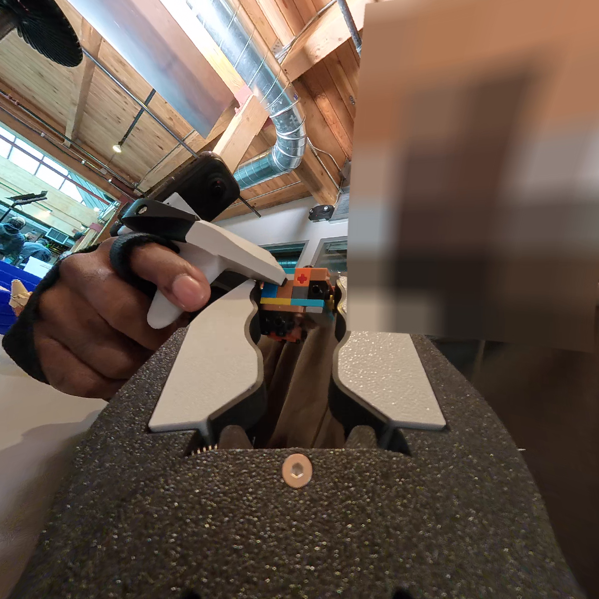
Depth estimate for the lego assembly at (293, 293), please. 0.119 m
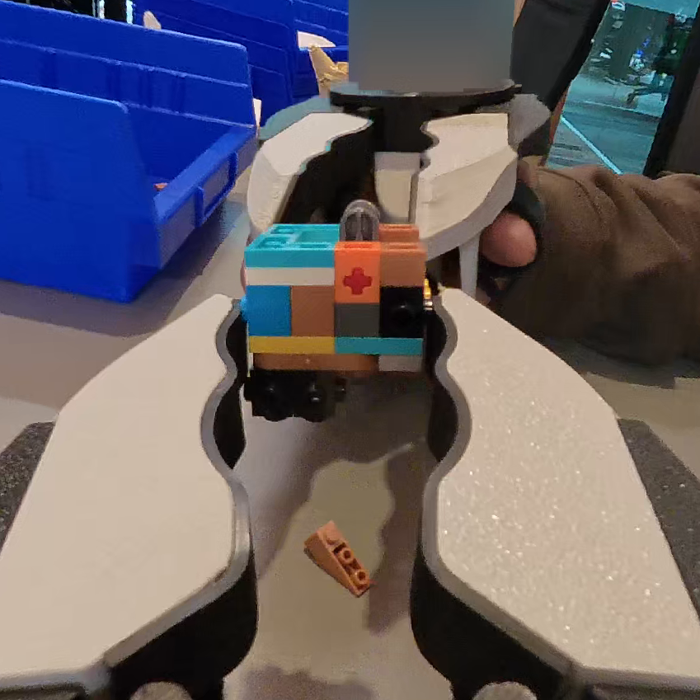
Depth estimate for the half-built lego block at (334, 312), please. 0.118 m
